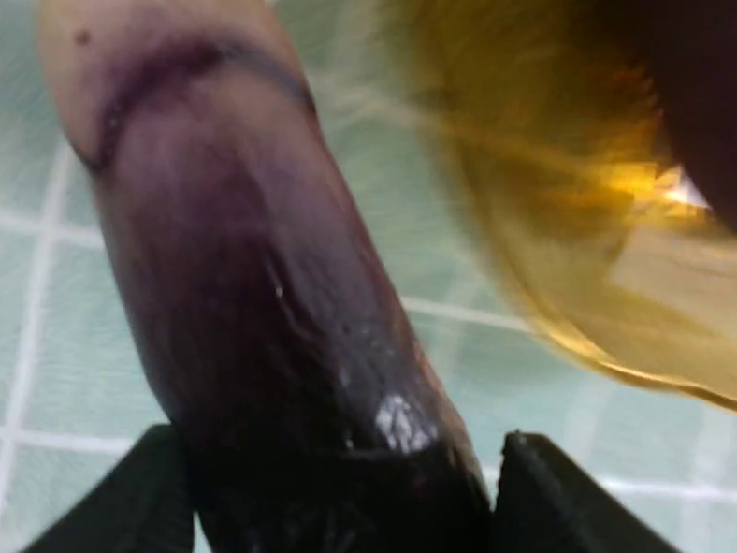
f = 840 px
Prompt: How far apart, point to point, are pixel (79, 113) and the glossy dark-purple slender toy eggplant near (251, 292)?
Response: 3.0 cm.

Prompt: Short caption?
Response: Gripper around a purple eggplant beside a gold dish

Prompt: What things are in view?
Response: A long dark-purple eggplant-like object, black gripper fingers, a shiny gold dish with something dark at it, and a pale green surface with white lines.

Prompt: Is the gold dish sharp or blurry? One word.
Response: Blurry

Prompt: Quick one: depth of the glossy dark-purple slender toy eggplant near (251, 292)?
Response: 9.6 cm.

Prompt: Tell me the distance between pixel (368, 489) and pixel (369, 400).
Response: 1.0 cm.

